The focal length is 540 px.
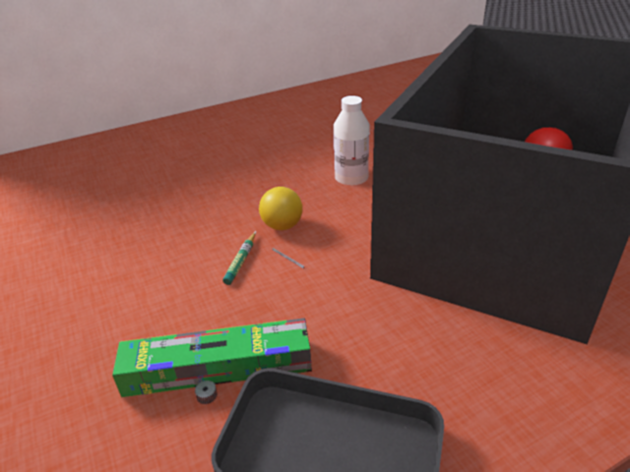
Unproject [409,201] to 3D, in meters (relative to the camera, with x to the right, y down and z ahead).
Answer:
(0.105, -0.039, 0.599)

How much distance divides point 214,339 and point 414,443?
22.9 centimetres

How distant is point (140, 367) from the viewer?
1.791 feet

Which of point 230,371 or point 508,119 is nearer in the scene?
point 230,371

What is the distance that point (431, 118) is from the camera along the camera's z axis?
0.717 m

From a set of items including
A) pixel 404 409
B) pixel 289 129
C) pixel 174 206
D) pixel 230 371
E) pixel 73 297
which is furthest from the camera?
pixel 289 129

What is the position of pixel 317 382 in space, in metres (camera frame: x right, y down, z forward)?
(0.002, 0.146, 0.535)

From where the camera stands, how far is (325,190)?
873mm

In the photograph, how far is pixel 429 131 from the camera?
0.541 metres

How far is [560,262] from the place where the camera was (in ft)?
1.811

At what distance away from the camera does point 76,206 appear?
866 millimetres

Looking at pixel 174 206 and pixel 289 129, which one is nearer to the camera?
pixel 174 206

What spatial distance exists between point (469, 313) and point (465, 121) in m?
0.396

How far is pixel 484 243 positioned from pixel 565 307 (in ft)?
0.362

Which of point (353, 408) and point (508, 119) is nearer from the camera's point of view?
point (353, 408)

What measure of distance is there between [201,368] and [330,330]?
0.511ft

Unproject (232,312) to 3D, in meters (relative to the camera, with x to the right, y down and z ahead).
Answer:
(-0.101, 0.093, 0.657)

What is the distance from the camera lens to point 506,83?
2.750ft

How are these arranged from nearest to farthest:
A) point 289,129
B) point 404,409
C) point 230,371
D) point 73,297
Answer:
point 404,409, point 230,371, point 73,297, point 289,129

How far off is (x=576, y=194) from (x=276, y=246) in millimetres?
398

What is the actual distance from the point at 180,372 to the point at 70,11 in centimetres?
73.6

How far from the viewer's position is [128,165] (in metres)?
0.968

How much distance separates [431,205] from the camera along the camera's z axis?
588 millimetres
